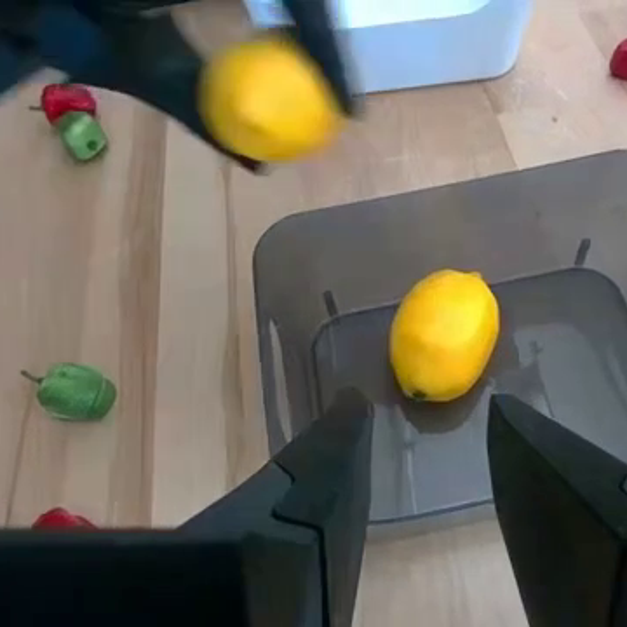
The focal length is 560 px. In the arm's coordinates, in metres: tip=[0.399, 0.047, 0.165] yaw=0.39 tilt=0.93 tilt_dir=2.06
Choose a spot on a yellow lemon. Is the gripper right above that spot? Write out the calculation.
Yellow lemon: pixel (446, 316)
Spot straight below the gripper: (458, 559)
Error right in the picture ≈ 0.002 m
Error up in the picture ≈ 0.095 m
Picture right, in the arm's axes = (cos(yaw), sin(yaw)) = (cos(0.39), sin(0.39)) = (0.925, 0.380)
Picture up, in the arm's axes = (-sin(yaw), cos(yaw)) = (-0.380, 0.925)
Move = error right × picture right + error up × picture up = 0.002 × (0.925, 0.380) + 0.095 × (-0.380, 0.925) = (-0.034, 0.089) m
Target = tip + move = (0.399, 0.047) + (-0.034, 0.089) = (0.365, 0.136) m
Length of the move = √((-0.034)² + 0.089²) = 0.095 m
Lined up (within 0.02 m)? 0.095 ≥ 0.02, so no
